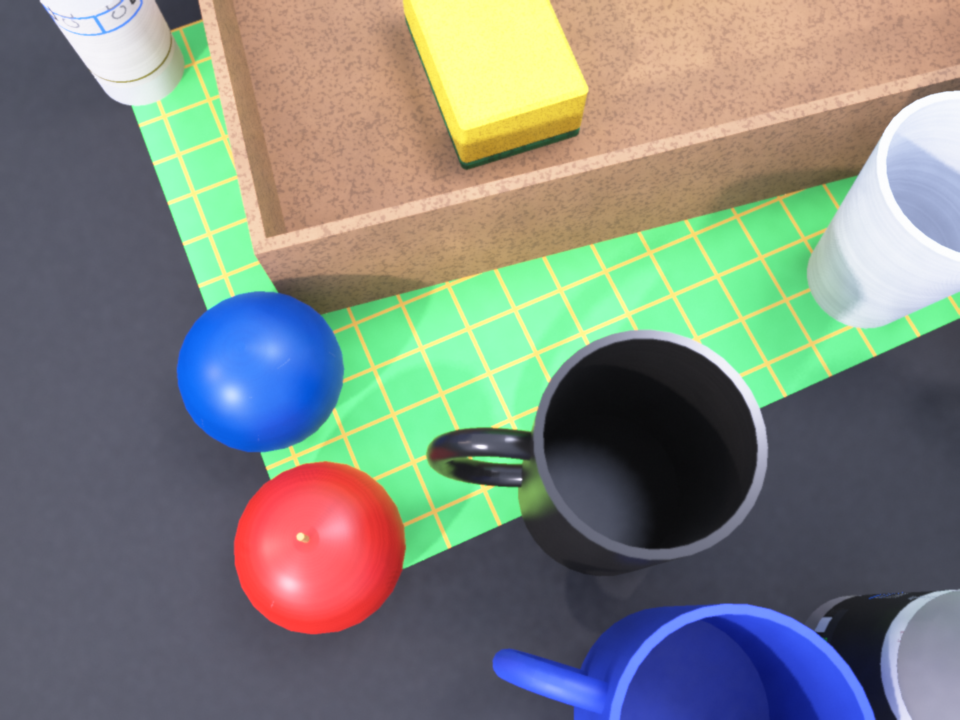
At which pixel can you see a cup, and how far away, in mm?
[873,234], 317 mm

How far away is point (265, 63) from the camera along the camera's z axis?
42.7 cm

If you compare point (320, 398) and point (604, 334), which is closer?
point (320, 398)

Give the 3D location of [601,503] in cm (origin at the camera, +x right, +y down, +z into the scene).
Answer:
(5.2, 6.2, 36.0)

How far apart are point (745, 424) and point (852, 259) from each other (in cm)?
11.6

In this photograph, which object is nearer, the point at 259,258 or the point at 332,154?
the point at 259,258

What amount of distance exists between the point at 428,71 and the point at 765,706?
323mm

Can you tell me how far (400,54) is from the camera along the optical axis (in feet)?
1.405

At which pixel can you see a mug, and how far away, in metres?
(626, 454), 0.367 metres

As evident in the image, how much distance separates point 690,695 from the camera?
338 mm

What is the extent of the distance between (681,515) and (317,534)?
14.9 cm

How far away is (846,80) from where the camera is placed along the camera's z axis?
42.4 cm

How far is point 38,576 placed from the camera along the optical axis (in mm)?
356

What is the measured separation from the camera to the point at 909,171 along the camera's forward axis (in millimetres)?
353

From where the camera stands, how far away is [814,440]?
373mm

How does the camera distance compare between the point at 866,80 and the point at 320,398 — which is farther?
the point at 866,80

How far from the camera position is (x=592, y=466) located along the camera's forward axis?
1.198ft

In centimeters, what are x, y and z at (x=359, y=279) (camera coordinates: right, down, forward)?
(-5.3, -3.5, 36.5)

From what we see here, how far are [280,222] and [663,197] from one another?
0.174 metres
